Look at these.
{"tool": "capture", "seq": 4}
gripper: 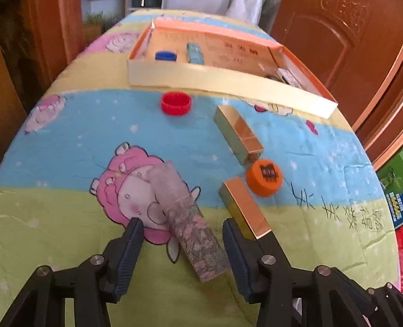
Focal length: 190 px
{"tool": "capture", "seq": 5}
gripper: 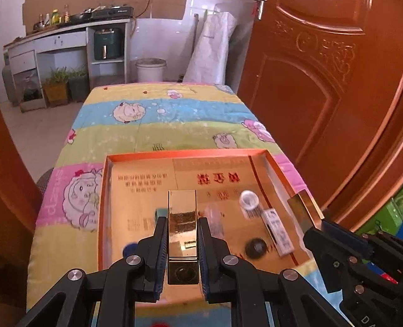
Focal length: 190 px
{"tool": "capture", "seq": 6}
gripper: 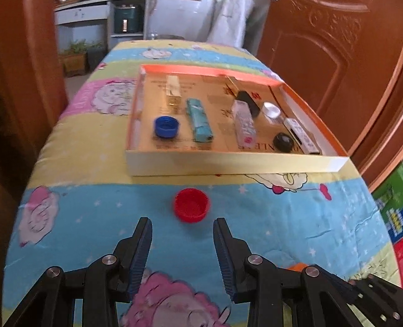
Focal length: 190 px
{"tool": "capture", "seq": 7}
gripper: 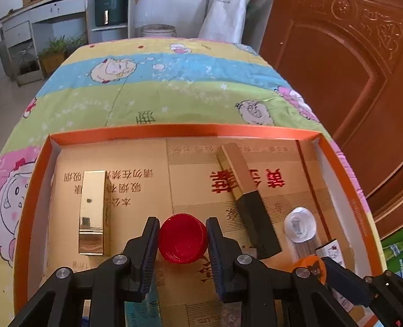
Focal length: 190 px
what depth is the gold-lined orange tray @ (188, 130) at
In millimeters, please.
171 millimeters
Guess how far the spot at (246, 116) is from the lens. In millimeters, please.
244 millimeters
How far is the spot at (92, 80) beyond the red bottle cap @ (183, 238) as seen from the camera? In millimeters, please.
146 millimeters
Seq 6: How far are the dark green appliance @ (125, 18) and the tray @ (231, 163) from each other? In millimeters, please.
1768 millimeters
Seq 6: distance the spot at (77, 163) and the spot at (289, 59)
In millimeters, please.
983 millimeters
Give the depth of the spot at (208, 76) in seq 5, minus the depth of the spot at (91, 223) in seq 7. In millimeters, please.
1284 millimeters
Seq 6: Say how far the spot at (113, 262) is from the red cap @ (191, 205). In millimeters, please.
100 millimeters
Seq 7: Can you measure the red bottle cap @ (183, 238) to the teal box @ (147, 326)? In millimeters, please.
62 millimeters
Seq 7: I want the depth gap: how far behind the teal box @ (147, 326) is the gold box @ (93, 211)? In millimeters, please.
29 millimeters
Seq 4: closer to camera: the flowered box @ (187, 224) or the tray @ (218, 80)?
the flowered box
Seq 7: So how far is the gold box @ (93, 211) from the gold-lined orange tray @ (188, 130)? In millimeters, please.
104 millimeters
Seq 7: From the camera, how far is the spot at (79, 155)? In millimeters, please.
144 millimeters
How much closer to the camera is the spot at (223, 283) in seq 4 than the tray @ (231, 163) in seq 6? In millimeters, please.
83 millimeters
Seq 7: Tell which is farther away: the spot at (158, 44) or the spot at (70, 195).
the spot at (158, 44)
